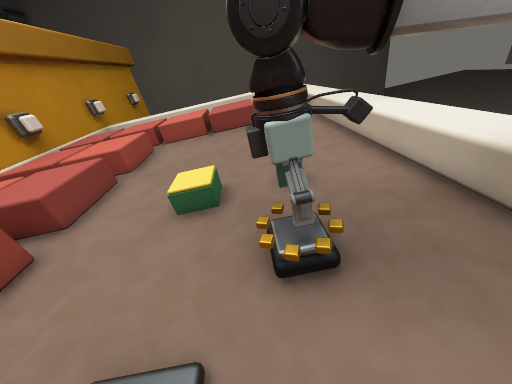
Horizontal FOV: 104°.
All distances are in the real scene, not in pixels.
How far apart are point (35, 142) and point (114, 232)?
1150 mm

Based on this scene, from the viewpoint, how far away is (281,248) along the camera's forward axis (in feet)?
0.848

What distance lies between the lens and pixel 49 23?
116.39 inches

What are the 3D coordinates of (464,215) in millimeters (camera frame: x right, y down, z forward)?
(311, 35, 298)

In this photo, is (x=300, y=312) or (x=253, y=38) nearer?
(x=253, y=38)

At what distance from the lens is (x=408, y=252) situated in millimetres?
266

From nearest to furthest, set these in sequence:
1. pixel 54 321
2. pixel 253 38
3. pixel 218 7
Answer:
pixel 253 38, pixel 54 321, pixel 218 7

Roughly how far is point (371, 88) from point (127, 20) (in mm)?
4248

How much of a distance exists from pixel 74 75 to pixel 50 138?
0.607 meters

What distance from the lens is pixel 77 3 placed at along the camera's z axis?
2874mm

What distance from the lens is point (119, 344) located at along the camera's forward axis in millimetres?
241

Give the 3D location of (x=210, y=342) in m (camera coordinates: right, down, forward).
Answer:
(-0.051, 0.168, 0.223)

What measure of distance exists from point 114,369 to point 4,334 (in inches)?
8.42

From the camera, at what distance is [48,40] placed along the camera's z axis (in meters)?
1.247

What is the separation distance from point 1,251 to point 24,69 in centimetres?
136.6

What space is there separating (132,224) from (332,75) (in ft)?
13.742

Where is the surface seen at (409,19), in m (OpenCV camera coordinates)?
(0.122, -0.138, 0.159)

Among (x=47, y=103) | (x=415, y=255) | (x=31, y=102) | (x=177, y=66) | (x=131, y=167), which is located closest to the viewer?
(x=415, y=255)

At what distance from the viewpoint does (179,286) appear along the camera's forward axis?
29.4 cm

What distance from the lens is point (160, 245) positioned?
38.1cm

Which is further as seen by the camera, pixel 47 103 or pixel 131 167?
pixel 47 103

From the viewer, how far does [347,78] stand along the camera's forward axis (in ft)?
12.023

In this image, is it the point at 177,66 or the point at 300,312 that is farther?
the point at 177,66
